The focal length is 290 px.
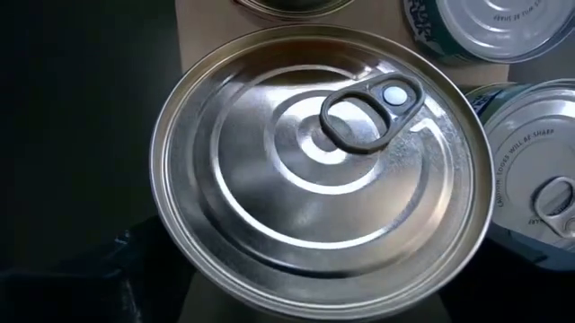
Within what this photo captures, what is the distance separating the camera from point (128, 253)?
2.49 inches

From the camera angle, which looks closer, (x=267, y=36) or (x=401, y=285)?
(x=401, y=285)

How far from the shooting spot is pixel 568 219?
125mm

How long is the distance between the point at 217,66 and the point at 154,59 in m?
0.13

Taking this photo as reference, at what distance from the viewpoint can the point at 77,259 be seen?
0.201 feet

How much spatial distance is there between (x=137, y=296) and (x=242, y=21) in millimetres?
142

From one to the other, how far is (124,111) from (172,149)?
148 millimetres

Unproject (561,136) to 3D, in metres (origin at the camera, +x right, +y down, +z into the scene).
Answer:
(0.113, -0.010, 0.118)

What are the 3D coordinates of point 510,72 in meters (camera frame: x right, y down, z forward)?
(0.144, -0.057, 0.184)

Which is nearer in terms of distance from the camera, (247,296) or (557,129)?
(247,296)

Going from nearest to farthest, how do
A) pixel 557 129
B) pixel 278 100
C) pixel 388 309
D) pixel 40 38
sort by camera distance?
pixel 388 309 → pixel 278 100 → pixel 557 129 → pixel 40 38

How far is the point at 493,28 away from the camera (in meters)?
0.14

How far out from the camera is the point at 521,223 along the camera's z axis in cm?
12.5

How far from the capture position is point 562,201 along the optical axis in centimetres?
12.5

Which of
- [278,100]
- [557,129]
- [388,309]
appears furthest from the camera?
[557,129]

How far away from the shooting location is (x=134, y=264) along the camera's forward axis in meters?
0.06

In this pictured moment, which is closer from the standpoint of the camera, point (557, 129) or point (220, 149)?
point (220, 149)

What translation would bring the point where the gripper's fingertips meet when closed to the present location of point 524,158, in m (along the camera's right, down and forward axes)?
(0.088, -0.020, 0.010)

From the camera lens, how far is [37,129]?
0.19 m

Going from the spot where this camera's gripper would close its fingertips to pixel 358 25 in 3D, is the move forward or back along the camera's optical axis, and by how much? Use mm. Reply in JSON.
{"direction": "forward", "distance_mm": 52}

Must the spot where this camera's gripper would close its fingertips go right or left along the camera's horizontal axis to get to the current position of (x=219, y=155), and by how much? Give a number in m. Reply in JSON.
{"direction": "left", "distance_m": 0.028}

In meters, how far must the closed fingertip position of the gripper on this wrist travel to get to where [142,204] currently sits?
0.15

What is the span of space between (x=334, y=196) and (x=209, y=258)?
34 millimetres

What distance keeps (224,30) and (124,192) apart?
5.33 inches

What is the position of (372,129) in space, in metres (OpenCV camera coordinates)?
(0.024, -0.009, 0.079)

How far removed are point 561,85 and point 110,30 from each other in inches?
9.47

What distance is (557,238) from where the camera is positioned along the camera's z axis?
128 millimetres
